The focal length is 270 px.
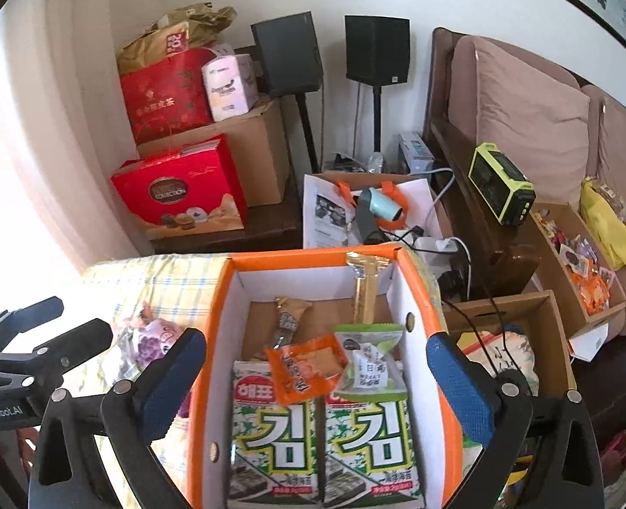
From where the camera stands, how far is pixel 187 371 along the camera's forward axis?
82mm

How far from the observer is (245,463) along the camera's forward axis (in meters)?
0.167

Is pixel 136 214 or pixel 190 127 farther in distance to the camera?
pixel 136 214

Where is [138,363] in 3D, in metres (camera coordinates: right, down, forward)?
(-0.194, 0.120, 0.231)

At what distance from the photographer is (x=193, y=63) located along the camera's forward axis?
0.452m

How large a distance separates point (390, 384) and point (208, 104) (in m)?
0.676

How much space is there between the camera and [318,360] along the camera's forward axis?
0.230 m

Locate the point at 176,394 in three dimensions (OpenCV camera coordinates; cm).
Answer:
(-4.6, 4.7, 7.2)

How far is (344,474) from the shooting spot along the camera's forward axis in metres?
0.159

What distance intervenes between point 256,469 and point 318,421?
0.228ft

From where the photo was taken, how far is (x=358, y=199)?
64.6 centimetres

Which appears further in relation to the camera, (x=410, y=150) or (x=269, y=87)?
(x=410, y=150)

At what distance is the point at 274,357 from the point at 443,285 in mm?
387

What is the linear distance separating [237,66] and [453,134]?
2.050ft

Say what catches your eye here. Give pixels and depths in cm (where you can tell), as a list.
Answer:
- green pouch [366, 356]: 21.5 cm
- gold stick [363, 295]: 24.0 cm
- orange box [217, 314]: 21.9 cm
- orange packet [302, 371]: 22.0 cm
- sofa [530, 113]

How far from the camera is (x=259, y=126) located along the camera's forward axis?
558mm

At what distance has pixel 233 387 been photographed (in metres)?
0.212

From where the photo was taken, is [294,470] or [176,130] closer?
[294,470]
